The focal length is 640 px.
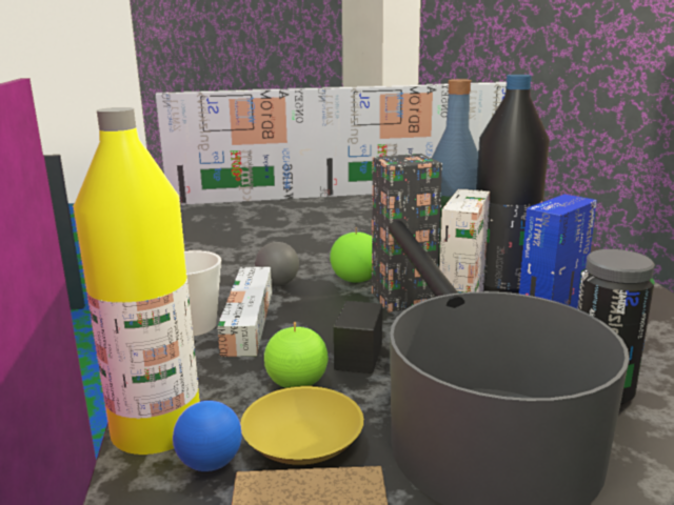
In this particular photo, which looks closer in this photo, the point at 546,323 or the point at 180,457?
the point at 180,457

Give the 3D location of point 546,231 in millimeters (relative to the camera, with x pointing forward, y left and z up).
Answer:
(715, -235, 23)

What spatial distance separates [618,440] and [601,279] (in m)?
0.153

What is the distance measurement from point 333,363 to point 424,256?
6.55 inches

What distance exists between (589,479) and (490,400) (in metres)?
0.121

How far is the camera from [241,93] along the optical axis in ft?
4.454

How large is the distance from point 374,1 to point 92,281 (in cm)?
148.1

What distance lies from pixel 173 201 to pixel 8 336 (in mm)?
710

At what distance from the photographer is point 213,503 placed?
1.743 ft

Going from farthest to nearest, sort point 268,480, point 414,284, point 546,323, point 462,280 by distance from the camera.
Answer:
1. point 414,284
2. point 462,280
3. point 546,323
4. point 268,480

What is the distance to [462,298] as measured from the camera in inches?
25.43

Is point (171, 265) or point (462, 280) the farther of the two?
point (462, 280)

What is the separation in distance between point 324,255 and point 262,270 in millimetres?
200

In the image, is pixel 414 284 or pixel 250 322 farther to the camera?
pixel 414 284

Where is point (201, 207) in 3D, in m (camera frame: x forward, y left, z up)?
(1.390, 0.296, 0.098)

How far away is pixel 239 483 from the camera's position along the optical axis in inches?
20.52

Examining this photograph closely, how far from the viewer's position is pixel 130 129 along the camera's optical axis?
1.728ft

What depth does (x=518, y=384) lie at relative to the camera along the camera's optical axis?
0.670 meters

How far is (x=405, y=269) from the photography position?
86.2 cm

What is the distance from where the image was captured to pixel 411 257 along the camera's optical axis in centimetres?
72.4

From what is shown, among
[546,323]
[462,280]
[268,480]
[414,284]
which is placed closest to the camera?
[268,480]

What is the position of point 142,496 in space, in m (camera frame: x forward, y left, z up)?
(0.541, 0.165, -0.207)

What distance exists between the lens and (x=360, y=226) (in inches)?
49.00
